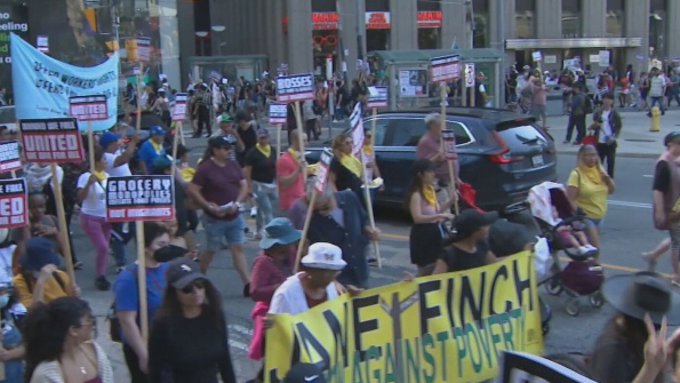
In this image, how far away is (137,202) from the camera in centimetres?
611

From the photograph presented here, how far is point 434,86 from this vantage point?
26470 mm

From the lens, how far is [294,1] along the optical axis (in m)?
44.7

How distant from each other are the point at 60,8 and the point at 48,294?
3720 centimetres

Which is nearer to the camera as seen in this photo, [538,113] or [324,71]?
[538,113]

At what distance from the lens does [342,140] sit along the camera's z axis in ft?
33.0

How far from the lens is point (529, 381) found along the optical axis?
2886mm

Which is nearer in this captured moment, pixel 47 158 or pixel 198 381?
pixel 198 381

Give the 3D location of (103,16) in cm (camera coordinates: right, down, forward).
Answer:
(-1168, -863, 4432)

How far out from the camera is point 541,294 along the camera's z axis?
9.05m

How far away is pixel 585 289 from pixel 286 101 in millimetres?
5102

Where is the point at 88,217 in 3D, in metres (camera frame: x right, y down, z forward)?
(-2.74, 0.29, 9.74)

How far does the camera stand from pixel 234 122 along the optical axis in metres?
14.7

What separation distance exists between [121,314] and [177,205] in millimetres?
5030

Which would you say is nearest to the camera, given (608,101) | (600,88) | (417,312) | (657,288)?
(657,288)

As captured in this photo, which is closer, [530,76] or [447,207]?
[447,207]

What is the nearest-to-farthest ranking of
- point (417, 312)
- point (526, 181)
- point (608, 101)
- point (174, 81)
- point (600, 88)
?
point (417, 312), point (526, 181), point (608, 101), point (600, 88), point (174, 81)

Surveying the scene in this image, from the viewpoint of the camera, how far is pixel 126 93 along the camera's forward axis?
3605 centimetres

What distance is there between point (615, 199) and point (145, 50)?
15.4 metres

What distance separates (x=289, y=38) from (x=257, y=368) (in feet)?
128

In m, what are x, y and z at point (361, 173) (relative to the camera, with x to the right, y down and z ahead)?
(0.26, -0.22, 10.65)

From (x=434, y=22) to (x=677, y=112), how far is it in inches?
656

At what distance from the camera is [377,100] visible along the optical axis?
45.2 feet
